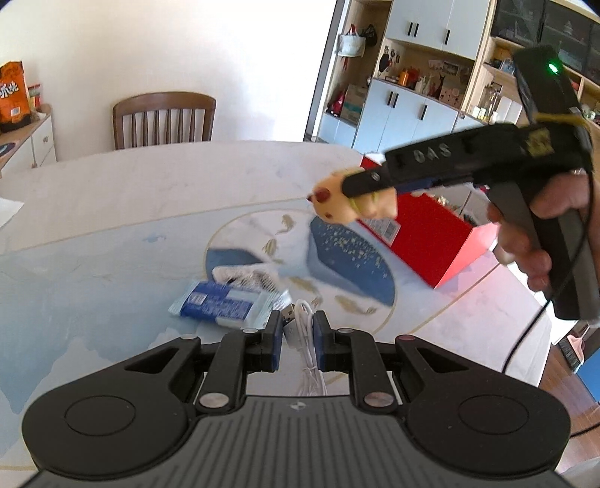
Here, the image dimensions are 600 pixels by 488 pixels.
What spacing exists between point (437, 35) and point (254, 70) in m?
1.68

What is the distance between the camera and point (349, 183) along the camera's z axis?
209 millimetres

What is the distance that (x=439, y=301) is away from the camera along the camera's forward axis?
1.147 feet

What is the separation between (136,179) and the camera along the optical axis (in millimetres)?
433

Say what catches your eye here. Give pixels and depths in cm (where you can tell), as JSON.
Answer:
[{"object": "blue-and-white snack packet", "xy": [221, 306], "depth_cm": 24.7}, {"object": "silver wrapper", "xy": [255, 278], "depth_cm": 29.3}, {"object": "red box", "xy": [424, 240], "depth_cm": 36.5}, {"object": "white USB cable", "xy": [306, 349]}]

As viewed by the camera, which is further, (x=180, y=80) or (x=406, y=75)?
(x=406, y=75)

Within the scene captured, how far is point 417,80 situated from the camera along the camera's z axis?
2.15m

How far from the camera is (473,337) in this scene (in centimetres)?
30.7

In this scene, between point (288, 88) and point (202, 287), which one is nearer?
point (202, 287)

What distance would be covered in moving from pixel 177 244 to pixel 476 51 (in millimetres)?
2338

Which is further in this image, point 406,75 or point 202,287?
point 406,75

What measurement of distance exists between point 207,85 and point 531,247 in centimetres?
128.1

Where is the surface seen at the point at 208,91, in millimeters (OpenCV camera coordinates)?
(-390, -713, 1060)

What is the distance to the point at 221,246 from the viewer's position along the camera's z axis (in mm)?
349

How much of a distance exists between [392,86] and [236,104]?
5.570ft

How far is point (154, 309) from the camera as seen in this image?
0.25m

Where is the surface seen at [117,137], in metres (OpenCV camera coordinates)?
(-0.726, -0.464, 0.905)

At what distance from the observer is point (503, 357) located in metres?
0.29
